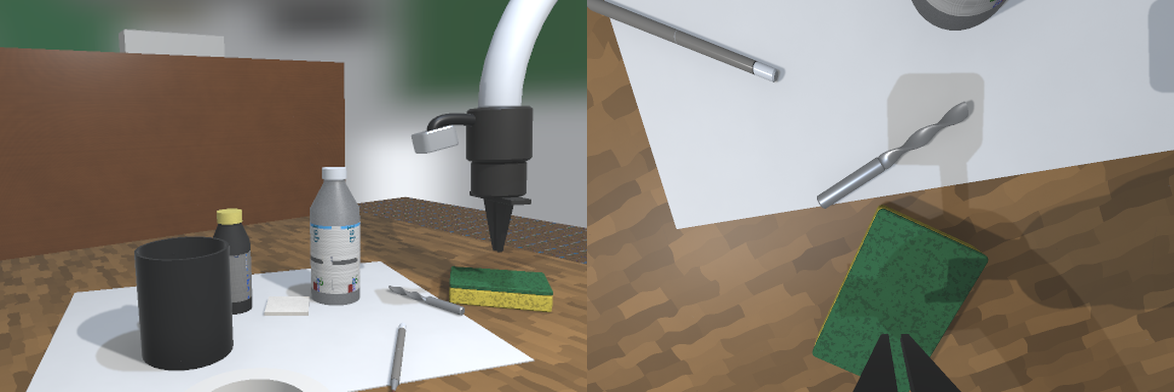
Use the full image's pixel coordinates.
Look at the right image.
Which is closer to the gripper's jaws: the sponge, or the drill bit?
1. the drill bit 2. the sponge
2
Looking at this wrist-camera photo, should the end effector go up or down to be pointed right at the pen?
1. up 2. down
1
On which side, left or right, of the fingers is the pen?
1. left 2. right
1
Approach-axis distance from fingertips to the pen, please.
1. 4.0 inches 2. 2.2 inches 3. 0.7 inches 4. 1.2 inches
2
